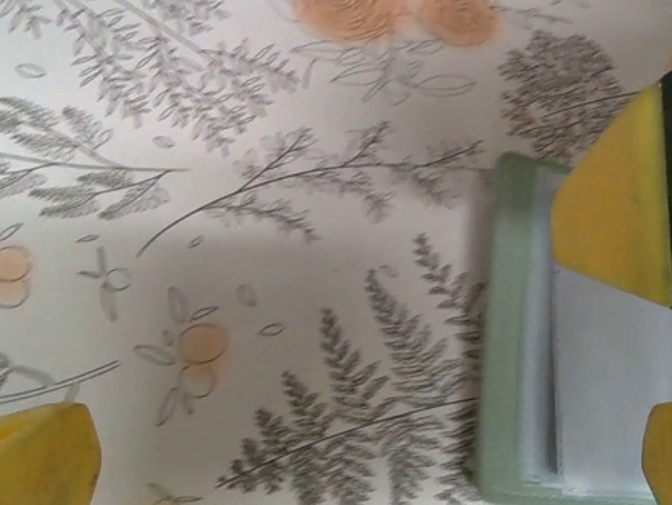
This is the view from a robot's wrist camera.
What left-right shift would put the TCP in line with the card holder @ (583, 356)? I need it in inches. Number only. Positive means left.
-2.3

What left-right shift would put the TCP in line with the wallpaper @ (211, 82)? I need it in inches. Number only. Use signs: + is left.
2.3

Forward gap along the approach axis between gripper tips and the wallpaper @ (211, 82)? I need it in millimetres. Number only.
123

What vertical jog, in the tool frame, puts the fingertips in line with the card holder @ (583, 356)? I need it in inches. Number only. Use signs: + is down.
1.8

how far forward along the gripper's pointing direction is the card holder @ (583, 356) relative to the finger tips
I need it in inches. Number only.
2.8

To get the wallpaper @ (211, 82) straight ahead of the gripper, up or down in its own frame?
up

